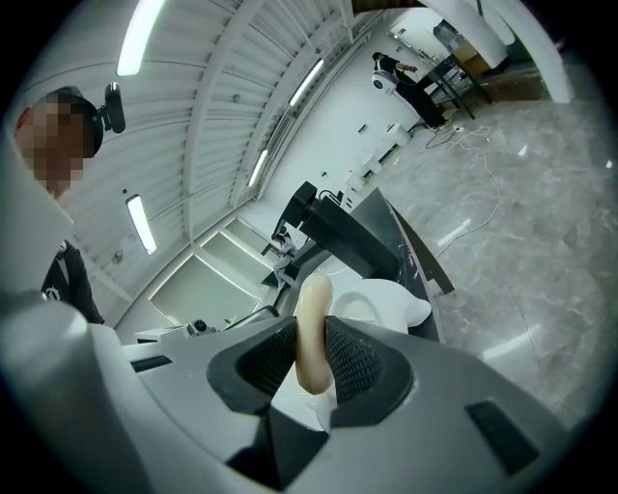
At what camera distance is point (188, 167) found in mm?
1727

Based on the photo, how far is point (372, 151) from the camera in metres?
3.58

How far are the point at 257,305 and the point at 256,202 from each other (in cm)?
363.0

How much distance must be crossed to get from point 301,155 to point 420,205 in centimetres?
398.0

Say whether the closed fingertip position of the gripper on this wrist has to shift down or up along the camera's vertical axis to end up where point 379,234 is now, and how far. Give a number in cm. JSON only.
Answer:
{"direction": "up", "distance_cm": 7.8}

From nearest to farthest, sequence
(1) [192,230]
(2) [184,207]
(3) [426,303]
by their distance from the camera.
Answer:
(3) [426,303] → (2) [184,207] → (1) [192,230]

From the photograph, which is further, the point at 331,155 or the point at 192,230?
the point at 331,155

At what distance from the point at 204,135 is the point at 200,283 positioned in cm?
303.1

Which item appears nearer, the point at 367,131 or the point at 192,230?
the point at 192,230

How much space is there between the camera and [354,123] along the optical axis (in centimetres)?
321.7

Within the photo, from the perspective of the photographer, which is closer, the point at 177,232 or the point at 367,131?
the point at 177,232

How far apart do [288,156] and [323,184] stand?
1487mm

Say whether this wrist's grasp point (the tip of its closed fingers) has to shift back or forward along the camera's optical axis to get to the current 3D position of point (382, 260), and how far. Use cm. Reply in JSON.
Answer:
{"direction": "forward", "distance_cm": 7.8}

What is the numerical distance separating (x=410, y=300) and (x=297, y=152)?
500.6 centimetres

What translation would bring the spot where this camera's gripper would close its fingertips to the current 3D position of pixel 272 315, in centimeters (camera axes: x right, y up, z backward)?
(-3.4, -2.5, -4.8)

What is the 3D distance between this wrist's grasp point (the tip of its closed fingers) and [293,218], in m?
0.11

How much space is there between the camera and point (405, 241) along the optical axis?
222mm

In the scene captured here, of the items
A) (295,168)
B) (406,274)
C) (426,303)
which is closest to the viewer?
(426,303)

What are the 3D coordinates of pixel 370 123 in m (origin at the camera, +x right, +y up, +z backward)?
(1.661, 3.351, -3.085)

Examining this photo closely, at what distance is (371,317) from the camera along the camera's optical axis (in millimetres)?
113

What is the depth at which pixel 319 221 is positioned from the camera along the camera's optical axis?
6.52 inches

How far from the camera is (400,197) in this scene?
177.3cm

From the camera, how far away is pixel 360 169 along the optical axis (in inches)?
157.15

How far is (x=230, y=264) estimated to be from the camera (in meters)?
3.55

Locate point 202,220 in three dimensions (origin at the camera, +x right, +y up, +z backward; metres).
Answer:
(-2.769, 0.670, -3.262)

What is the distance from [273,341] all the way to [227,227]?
474.2cm

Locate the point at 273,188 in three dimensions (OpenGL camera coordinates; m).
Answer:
(-1.311, 2.142, -5.121)
